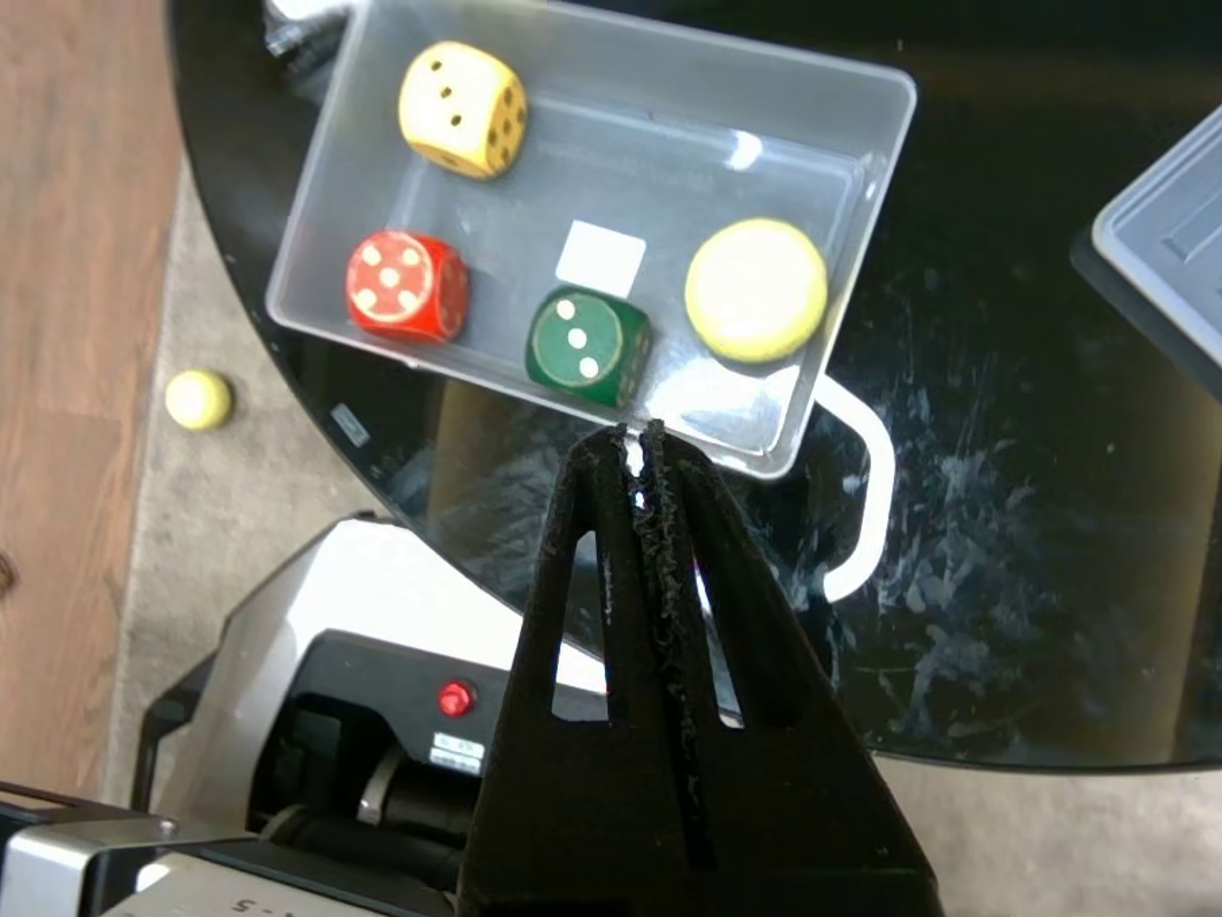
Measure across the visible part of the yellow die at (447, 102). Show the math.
Real size ≈ 6.7 cm
Endpoints: (401, 84), (525, 134)
Apparent size = √((525 − 401)² + (134 − 84)²) = 134 px
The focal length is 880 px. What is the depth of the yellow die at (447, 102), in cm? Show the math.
Depth = focal length × real size / apparent size = 880 × 6.7 / 134 = 44.0 cm
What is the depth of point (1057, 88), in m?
0.406
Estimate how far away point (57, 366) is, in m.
1.063
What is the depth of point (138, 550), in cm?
102.1
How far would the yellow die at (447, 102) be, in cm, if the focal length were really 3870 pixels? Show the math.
Depth = focal length × real size / apparent size = 3870 × 6.7 / 134 = 193.5 cm
